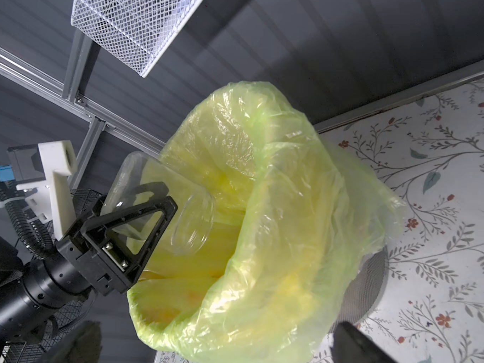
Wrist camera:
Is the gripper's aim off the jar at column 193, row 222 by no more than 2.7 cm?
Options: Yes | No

No

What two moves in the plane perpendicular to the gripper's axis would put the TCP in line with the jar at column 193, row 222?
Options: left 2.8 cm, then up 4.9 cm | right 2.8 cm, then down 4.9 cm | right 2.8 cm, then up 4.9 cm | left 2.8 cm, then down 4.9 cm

left 2.8 cm, then down 4.9 cm

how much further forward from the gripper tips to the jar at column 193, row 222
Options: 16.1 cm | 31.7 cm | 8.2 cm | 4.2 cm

16.1 cm

